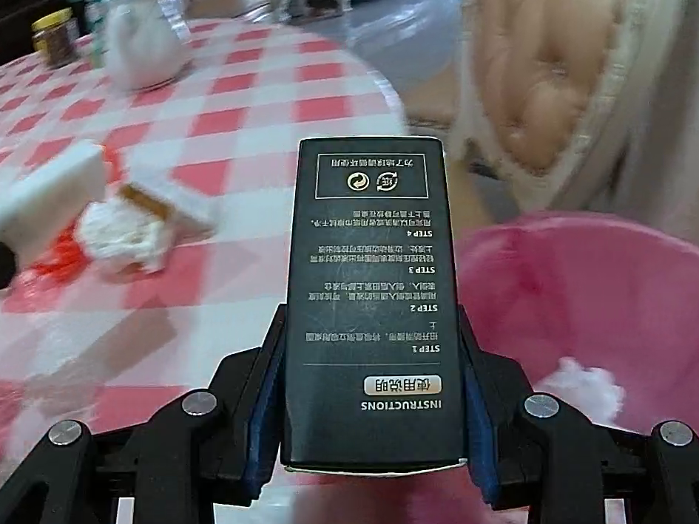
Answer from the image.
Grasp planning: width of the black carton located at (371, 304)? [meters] approximately 0.038 meters
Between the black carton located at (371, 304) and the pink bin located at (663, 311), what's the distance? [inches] approximately 11.4 inches
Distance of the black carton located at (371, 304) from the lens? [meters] approximately 0.099 meters
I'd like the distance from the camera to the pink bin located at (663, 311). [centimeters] approximately 28.2 centimeters
